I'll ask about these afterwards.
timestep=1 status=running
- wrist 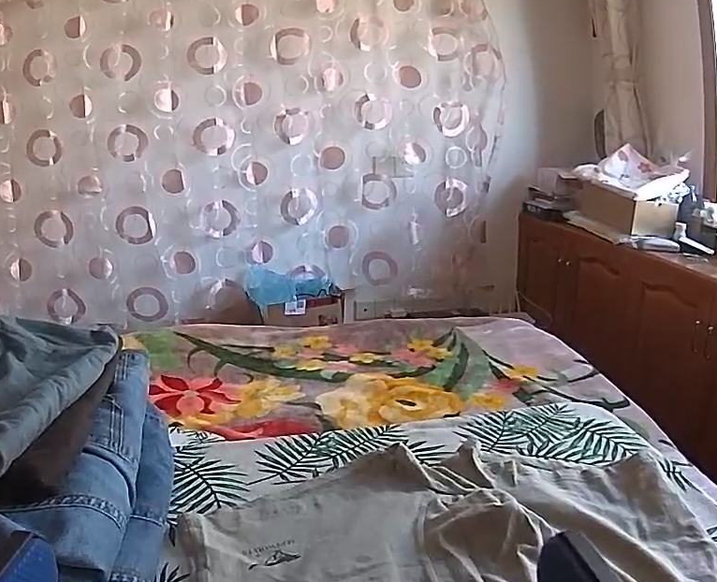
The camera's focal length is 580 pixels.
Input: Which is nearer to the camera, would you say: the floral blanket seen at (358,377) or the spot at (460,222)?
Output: the floral blanket seen at (358,377)
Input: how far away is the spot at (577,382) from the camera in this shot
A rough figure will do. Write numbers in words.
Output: one hundred thirty-one centimetres
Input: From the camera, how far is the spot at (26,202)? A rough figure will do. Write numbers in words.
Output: one hundred ninety-three centimetres
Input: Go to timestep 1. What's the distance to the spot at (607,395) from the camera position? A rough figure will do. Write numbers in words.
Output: one hundred twenty-four centimetres
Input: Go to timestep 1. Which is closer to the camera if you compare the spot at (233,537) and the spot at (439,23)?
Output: the spot at (233,537)
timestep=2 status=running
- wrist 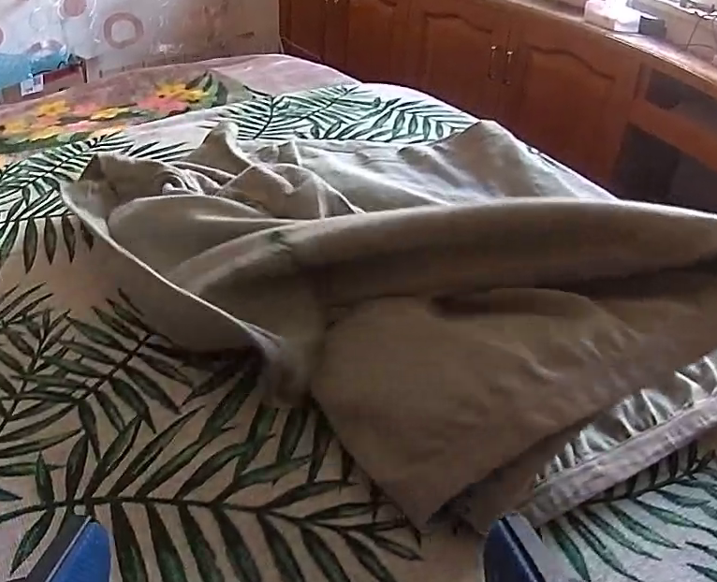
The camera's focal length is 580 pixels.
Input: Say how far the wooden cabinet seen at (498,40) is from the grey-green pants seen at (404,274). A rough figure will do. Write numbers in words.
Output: one hundred forty-six centimetres
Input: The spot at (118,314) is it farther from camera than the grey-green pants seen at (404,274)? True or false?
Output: true
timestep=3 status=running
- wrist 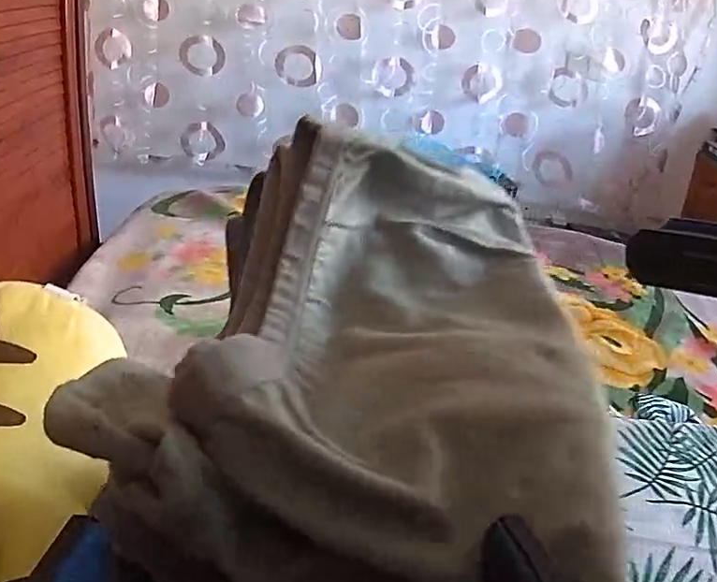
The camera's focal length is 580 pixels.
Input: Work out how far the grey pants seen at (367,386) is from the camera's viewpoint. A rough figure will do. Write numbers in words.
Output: fifteen centimetres
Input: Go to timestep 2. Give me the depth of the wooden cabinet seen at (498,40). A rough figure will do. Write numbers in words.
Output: one hundred forty-four centimetres
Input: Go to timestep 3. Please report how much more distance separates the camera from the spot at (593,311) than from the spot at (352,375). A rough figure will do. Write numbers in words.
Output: ninety-five centimetres
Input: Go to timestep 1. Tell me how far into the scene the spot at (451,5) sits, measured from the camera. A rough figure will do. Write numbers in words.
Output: two hundred eighteen centimetres
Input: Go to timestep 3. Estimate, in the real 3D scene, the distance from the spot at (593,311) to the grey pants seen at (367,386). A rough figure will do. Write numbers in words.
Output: one hundred seven centimetres
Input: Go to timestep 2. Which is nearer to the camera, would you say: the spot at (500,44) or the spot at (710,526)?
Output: the spot at (710,526)
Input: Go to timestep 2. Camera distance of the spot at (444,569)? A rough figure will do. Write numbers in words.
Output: fifteen centimetres
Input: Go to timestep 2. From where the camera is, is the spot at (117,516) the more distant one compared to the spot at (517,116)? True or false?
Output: false
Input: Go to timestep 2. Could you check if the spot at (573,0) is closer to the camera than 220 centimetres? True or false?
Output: true
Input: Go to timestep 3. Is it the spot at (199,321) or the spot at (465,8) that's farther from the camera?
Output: the spot at (465,8)
